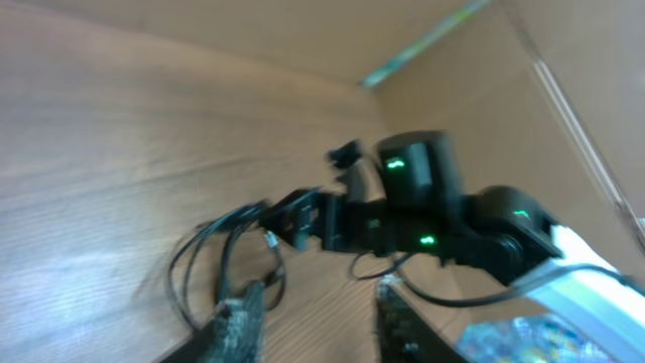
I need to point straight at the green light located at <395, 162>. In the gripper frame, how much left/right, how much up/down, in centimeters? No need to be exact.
Go 7 cm to the right and 5 cm down.
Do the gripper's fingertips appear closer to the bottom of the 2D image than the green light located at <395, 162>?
Yes.
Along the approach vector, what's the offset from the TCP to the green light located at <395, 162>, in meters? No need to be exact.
About 0.21 m, forward only.
